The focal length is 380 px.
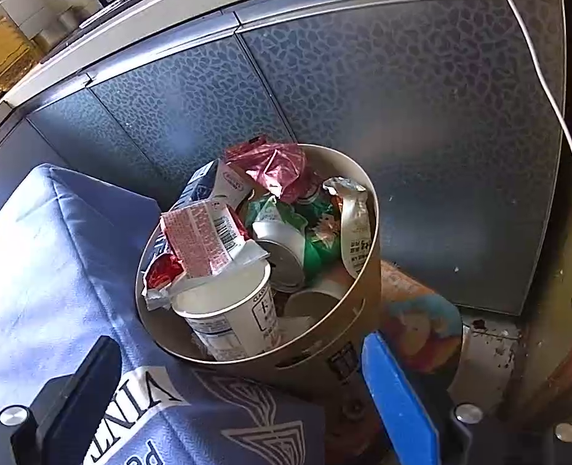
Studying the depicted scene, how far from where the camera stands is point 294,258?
9.78 inches

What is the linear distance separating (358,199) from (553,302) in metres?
0.353

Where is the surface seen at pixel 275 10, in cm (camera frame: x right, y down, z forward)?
(-0.4, -22.9, 34.2)

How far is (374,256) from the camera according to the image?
234 mm

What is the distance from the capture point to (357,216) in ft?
0.861

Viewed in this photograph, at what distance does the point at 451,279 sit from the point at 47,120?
0.946 m

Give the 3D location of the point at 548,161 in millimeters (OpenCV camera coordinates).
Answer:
(291, -77, 337)

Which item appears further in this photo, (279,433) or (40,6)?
(40,6)

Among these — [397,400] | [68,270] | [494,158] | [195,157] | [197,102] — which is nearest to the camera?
[397,400]

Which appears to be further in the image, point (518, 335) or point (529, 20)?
point (518, 335)

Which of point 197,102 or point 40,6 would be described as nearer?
point 197,102

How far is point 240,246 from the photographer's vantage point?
0.242 m

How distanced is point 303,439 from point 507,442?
0.229 metres

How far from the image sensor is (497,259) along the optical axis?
0.510m

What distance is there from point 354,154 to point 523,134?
21.6 cm

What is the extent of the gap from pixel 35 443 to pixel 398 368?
9.1 cm

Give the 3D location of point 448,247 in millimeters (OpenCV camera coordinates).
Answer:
(249, 22, 541)

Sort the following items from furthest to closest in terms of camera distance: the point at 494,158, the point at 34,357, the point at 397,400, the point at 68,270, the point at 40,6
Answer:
the point at 40,6 → the point at 494,158 → the point at 68,270 → the point at 34,357 → the point at 397,400

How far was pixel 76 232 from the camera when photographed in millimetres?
319

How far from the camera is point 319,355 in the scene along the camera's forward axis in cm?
24.6

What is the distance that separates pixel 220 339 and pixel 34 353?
15.5cm

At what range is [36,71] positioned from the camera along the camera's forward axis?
2.114 ft

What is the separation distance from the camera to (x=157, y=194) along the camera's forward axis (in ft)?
2.710
